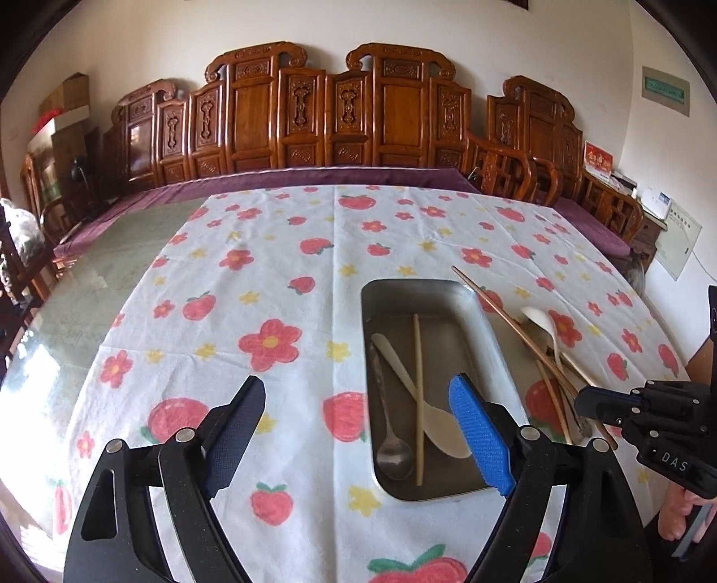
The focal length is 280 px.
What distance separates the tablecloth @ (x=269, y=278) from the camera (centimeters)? It's roughly 36.5 centimeters from the lens.
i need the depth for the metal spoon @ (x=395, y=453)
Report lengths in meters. 0.203 meters.
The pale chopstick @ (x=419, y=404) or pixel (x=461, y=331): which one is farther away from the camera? It would be pixel (x=461, y=331).
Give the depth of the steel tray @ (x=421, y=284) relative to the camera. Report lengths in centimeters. The steel tray @ (x=421, y=284) sits about 28.8 centimeters away.
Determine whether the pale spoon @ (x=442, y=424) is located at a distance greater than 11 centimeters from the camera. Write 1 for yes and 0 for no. 1
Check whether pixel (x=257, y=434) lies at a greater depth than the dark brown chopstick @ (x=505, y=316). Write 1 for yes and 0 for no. 0
